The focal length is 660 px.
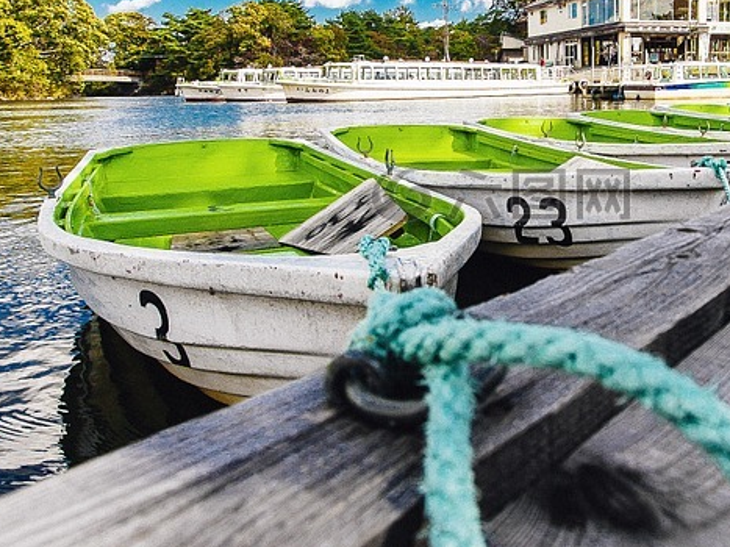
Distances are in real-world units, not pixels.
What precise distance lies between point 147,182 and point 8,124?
21678mm

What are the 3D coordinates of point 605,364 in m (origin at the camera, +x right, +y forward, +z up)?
(0.21, 0.55, -0.08)

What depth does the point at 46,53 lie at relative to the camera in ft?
170

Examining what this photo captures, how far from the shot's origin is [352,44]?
6259 centimetres

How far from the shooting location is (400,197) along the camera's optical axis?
4236 millimetres

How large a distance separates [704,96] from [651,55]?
13683 mm

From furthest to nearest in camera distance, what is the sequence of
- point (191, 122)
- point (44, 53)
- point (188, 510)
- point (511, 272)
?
1. point (44, 53)
2. point (191, 122)
3. point (511, 272)
4. point (188, 510)

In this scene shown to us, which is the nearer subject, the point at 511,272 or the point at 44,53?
the point at 511,272

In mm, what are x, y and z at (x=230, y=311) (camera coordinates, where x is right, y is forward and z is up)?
(-535, 3005, -144)

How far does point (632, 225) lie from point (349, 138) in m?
4.10

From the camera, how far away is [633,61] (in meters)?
32.3

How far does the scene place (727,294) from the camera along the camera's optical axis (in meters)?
1.03

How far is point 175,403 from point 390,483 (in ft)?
12.5

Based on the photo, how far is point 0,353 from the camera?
498 centimetres

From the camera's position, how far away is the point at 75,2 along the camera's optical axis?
55.8 metres

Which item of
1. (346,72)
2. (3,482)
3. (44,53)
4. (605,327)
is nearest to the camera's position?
(605,327)

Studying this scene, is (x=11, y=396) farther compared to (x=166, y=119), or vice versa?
(x=166, y=119)

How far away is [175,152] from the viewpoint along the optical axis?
6983 mm

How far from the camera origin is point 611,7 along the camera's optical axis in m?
31.5

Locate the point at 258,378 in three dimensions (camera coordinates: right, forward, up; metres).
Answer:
(-0.44, 3.21, -0.46)

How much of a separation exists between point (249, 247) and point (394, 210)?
0.87 m

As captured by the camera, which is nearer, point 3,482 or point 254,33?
point 3,482

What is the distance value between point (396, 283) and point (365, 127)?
5.72 metres
